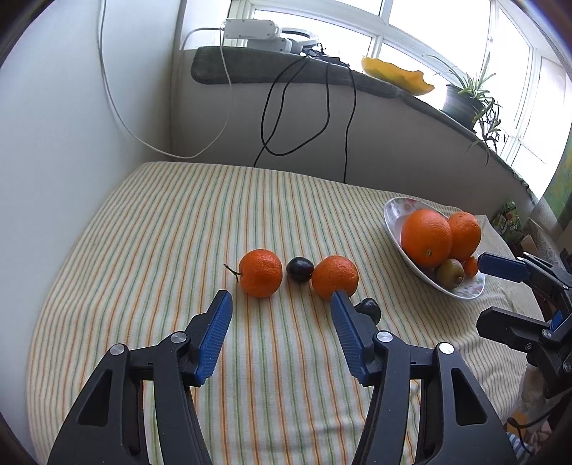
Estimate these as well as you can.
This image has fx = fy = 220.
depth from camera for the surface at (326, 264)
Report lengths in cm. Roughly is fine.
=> 17 centimetres
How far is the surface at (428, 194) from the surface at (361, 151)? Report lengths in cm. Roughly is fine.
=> 27 centimetres
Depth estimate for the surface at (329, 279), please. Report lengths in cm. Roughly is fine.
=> 16 centimetres
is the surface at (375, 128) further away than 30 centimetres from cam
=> yes
